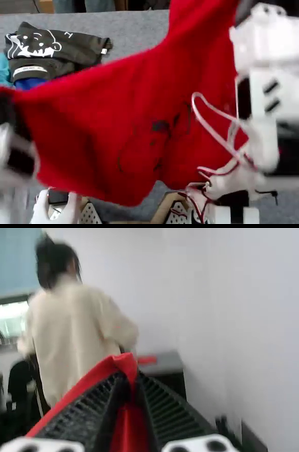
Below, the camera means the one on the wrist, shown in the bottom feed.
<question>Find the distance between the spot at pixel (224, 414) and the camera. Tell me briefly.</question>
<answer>Estimated at 5.8 feet.</answer>
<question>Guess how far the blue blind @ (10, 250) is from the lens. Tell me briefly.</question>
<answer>It's roughly 6.2 feet from the lens.</answer>
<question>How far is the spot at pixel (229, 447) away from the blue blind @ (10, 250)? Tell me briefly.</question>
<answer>That's roughly 7.6 feet.</answer>
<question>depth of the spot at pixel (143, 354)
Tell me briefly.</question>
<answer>It's 6.1 feet away.</answer>
